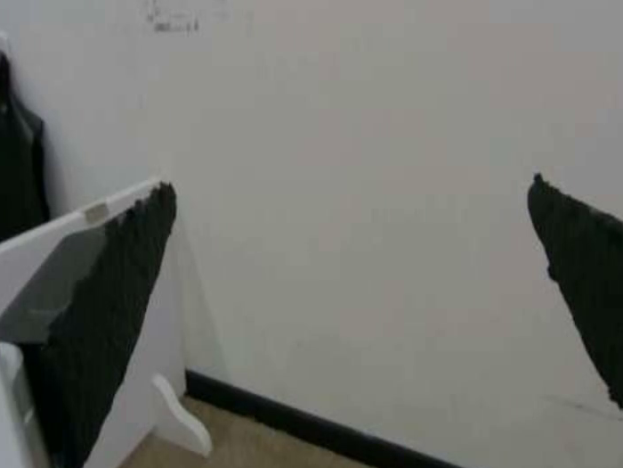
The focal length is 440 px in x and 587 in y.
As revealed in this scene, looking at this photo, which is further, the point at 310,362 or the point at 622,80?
the point at 310,362

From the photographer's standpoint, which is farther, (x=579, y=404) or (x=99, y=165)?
(x=99, y=165)

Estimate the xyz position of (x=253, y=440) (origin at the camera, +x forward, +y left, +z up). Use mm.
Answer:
(966, 127, -335)

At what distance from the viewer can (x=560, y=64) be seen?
589mm

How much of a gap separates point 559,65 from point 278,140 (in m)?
0.468

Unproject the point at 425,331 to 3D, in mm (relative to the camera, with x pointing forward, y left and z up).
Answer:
(783, -204, -129)

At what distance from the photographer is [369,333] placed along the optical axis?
83.3 cm

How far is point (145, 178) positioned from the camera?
97.6 cm

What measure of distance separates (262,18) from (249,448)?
66.0 cm

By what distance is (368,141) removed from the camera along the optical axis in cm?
73.8

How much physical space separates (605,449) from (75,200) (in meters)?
1.192

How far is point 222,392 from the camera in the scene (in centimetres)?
103.2

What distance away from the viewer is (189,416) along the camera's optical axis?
95.9 cm

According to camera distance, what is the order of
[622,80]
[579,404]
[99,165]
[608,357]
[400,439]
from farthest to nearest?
[99,165]
[400,439]
[579,404]
[622,80]
[608,357]

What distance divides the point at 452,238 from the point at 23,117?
1043 mm

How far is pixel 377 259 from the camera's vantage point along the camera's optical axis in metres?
0.787

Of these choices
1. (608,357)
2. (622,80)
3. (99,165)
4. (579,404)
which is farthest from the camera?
(99,165)

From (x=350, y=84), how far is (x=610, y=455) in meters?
0.617

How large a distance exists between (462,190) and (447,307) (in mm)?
160

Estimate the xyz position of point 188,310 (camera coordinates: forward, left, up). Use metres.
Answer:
(1.032, 0.290, -0.133)

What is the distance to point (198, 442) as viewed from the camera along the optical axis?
93.9cm

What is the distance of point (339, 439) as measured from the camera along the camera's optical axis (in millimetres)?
917

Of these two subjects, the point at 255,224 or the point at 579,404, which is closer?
the point at 579,404
